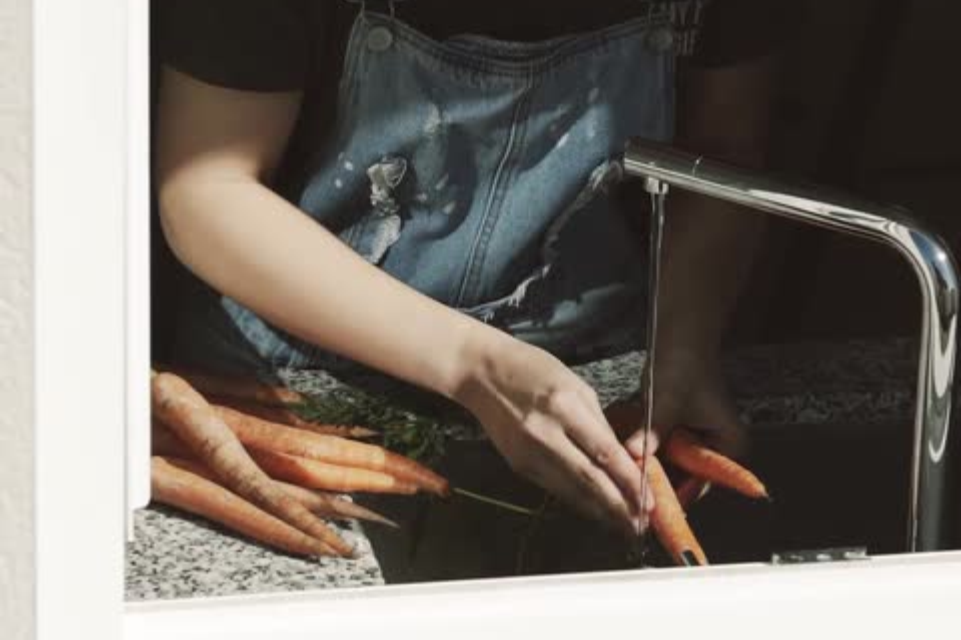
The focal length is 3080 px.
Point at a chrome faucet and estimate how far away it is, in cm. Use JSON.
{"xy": [863, 227], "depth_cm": 176.6}
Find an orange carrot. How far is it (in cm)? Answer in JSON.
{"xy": [303, 497], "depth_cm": 195.3}
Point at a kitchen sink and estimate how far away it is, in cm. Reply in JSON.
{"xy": [737, 529], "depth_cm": 215.7}
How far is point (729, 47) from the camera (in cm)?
225.5
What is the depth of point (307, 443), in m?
2.03
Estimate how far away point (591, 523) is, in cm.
203.5
